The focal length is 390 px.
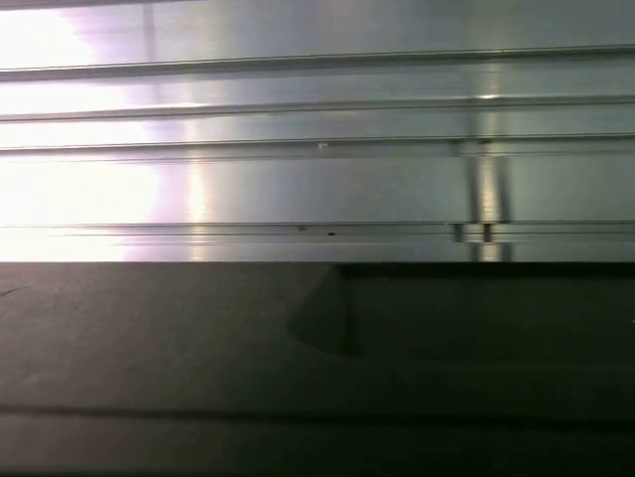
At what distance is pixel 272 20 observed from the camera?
173 millimetres

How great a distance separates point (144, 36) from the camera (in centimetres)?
17.7

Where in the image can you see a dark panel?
(199, 347)

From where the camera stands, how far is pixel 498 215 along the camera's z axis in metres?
0.20
